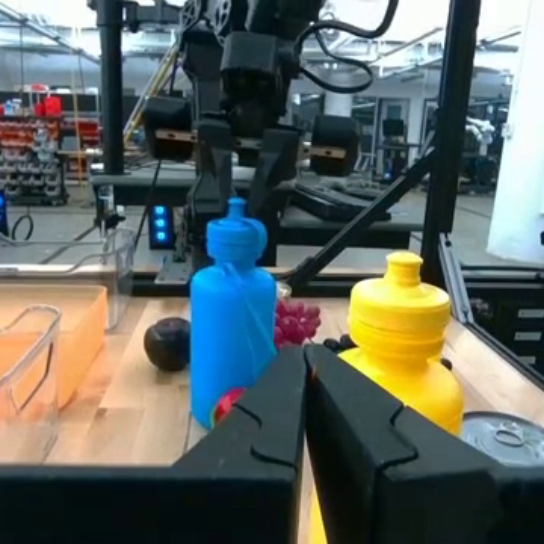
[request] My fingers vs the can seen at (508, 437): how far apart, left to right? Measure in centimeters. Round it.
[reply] 18 centimeters to the right.
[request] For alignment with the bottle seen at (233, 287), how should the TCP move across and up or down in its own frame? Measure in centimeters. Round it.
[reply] It's 3 centimeters to the left and 8 centimeters down.
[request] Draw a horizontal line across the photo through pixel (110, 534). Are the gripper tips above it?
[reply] Yes.
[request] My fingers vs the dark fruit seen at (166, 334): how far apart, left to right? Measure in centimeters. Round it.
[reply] 11 centimeters to the left.
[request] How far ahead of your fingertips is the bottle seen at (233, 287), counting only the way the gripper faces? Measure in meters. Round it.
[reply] The bottle seen at (233, 287) is 0.26 meters ahead.
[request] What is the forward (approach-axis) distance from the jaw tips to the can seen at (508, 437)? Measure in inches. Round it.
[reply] That'd be 9 inches.
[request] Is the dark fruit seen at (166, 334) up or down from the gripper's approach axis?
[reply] It's down.
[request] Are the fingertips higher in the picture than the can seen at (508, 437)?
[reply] Yes.
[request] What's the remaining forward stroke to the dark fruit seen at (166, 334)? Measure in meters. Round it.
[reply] About 0.37 meters.
